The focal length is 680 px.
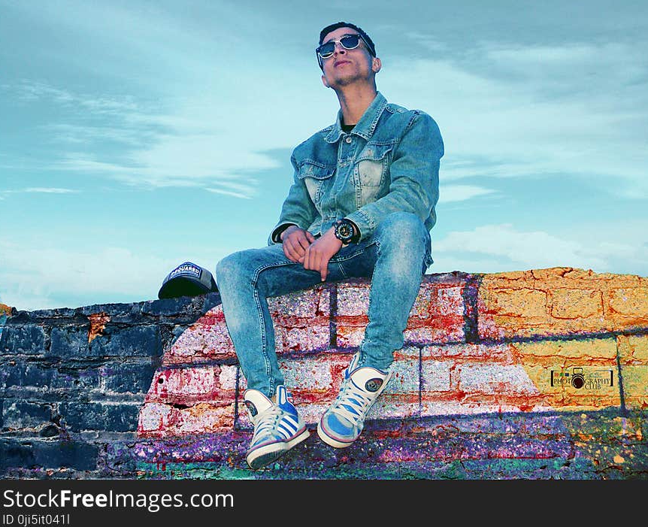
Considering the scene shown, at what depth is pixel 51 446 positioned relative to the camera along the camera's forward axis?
11.3 ft

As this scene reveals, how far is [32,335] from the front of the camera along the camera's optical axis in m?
3.60

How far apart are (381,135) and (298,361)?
3.67ft

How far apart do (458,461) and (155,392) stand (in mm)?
1461

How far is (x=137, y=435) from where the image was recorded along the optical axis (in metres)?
3.31

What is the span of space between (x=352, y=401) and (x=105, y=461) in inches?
54.7

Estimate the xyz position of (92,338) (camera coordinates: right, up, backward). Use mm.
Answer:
(-1193, -387, -3507)

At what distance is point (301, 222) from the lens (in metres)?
3.34

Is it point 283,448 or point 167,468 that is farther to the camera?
point 167,468

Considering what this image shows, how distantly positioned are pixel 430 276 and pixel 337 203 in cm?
55

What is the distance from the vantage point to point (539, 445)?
301cm

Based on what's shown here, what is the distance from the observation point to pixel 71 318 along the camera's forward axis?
11.7 feet

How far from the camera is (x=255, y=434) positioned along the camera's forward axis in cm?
272

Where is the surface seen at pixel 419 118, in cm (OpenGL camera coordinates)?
(45, 68, -317)

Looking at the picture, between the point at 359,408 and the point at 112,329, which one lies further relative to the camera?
the point at 112,329

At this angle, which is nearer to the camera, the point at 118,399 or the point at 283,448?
the point at 283,448

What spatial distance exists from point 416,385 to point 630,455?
0.98 m

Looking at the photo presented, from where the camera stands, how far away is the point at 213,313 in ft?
10.9

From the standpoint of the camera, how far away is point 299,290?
317 cm

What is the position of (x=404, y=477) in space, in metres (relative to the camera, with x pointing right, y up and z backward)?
(0.35, -0.94, -3.00)

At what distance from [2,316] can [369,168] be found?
2.14 metres
